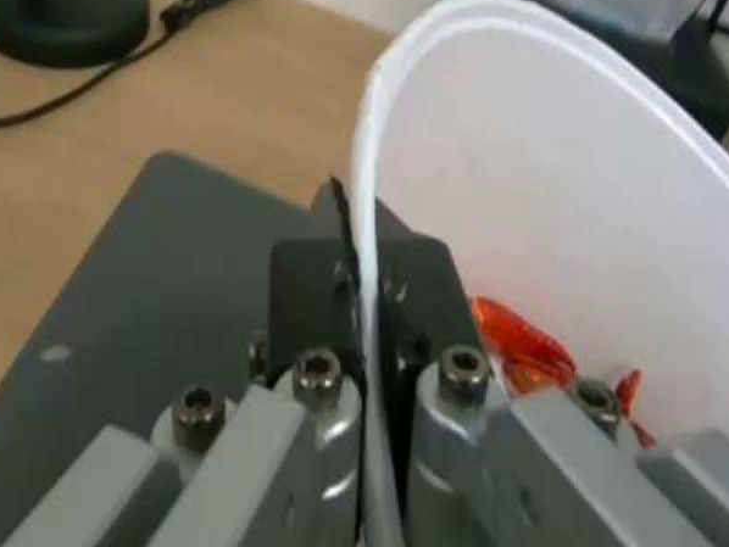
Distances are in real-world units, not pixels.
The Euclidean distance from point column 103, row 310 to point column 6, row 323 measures 4.9 cm.
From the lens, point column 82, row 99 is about 42.0 cm away.
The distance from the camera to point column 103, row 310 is 31.6 cm.
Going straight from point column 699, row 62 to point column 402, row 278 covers 48.6 cm.
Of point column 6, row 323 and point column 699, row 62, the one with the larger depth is point column 699, row 62.
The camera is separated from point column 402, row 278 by 11.8 cm.
